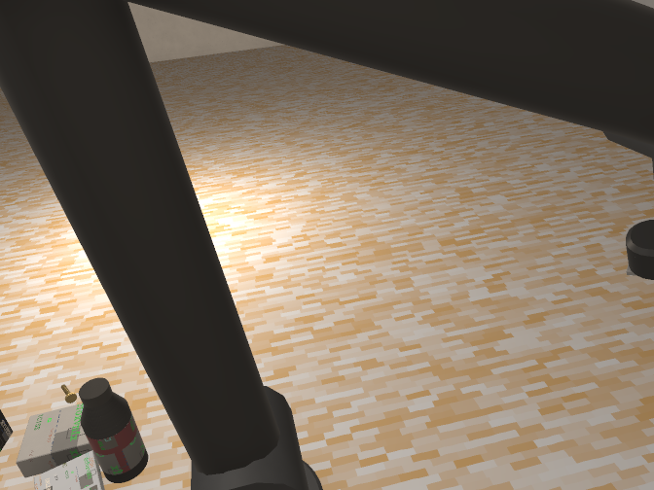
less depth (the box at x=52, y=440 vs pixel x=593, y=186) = The box at x=52, y=440.
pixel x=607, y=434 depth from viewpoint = 22.4 in.
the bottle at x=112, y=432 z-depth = 20.8 in.
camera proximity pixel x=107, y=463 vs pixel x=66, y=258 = Pixel x=107, y=463.
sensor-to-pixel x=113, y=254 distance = 11.8 in.
